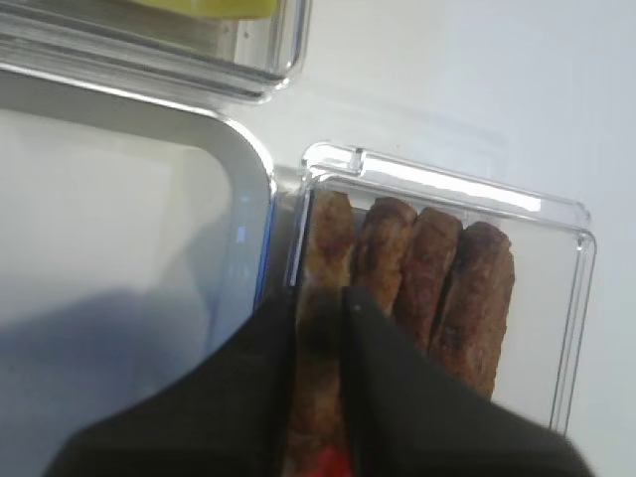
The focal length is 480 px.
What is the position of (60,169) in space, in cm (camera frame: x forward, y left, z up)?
(17.0, 9.1, 1.9)

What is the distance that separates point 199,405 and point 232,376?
0.01m

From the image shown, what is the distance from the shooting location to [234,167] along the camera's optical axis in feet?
0.63

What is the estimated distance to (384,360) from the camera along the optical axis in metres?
0.08

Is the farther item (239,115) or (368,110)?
(368,110)

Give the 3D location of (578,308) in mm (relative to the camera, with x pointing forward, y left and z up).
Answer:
(278, -147, -48)

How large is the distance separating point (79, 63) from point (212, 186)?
0.06 m

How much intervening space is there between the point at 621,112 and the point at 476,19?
4.49 inches

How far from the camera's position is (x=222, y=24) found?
0.19m

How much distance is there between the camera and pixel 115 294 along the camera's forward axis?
0.589 ft

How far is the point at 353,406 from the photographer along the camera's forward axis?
96 mm

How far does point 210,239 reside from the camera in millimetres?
191

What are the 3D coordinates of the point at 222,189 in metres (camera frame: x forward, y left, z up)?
(0.192, 0.039, 0.014)

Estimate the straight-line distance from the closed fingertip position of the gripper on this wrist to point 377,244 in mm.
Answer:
43

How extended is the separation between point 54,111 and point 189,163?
4.8cm

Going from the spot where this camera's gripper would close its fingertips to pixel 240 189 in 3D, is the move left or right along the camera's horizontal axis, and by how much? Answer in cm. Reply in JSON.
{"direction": "left", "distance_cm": 3.1}

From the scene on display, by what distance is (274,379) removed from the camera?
0.259 feet

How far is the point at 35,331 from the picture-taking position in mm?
170

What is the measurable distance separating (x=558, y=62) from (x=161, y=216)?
0.22 metres

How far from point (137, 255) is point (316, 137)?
0.284 ft

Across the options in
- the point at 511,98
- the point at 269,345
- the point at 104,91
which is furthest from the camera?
the point at 511,98

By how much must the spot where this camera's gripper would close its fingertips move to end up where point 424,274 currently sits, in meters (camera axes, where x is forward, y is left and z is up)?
(0.040, -0.035, 0.008)

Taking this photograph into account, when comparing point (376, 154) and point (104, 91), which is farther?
point (376, 154)

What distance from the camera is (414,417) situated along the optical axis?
62mm

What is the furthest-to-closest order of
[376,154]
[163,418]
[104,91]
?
[376,154]
[104,91]
[163,418]

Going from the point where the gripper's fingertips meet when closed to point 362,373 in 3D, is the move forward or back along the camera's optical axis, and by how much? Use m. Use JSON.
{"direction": "back", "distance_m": 0.041}

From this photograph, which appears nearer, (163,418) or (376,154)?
(163,418)
